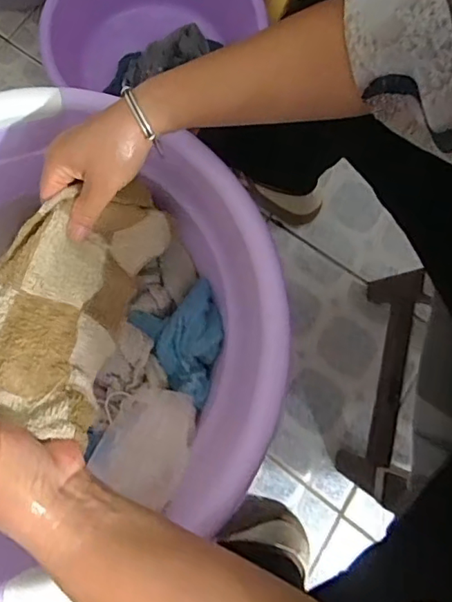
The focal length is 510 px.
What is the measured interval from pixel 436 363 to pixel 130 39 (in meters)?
0.713

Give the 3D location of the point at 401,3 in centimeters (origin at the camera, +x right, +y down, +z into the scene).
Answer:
(11.1, -19.0, 31.7)

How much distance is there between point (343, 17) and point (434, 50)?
0.060m

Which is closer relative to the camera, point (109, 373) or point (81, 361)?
point (81, 361)

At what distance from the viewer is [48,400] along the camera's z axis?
13.91 inches

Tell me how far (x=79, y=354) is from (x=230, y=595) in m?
0.174

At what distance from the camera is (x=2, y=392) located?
0.337 meters

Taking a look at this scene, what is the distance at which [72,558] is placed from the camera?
311 millimetres

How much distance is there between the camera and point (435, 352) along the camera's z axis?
24.21 inches

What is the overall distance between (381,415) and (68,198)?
1.812 ft

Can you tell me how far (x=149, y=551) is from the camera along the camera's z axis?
326 mm

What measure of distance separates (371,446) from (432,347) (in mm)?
218

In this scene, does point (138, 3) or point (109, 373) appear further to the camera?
point (138, 3)

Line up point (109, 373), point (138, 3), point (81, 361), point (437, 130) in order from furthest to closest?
point (138, 3) > point (109, 373) > point (81, 361) > point (437, 130)

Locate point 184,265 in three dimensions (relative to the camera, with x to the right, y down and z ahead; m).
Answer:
(-0.048, -0.044, 0.568)

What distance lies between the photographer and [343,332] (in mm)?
864

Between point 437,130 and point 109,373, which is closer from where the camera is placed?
point 437,130

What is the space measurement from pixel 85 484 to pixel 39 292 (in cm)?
12.2

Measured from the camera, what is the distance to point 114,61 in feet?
2.944

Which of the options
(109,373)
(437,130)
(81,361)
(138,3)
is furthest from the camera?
(138,3)

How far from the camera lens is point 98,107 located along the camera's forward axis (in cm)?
44.0

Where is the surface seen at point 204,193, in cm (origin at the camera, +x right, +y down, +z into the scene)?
(-2.1, -10.0, 46.4)

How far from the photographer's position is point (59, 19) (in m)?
0.809
